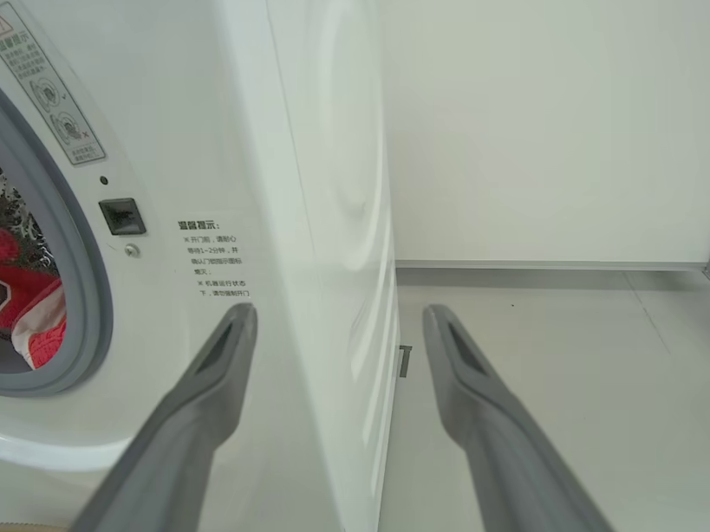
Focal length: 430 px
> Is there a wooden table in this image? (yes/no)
no
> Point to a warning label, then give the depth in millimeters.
(x=42, y=84), 187 millimetres
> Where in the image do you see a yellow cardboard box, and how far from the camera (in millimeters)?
no yellow cardboard box in this image
